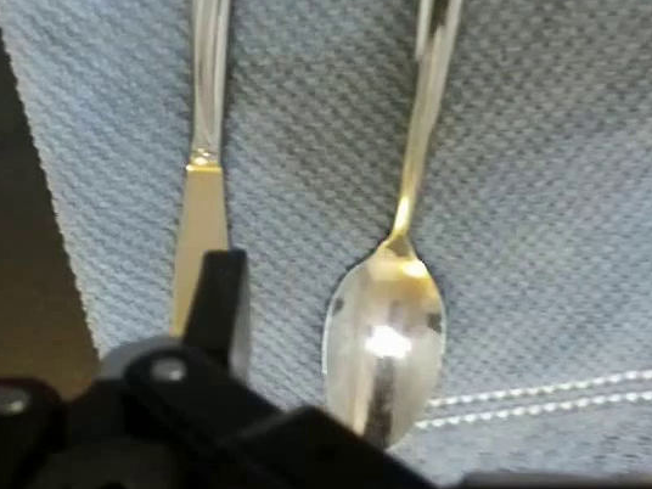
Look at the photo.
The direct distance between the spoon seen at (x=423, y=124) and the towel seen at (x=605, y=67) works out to 53 mm.
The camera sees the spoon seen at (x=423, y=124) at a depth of 253 mm.
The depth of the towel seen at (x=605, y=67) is 248 mm.
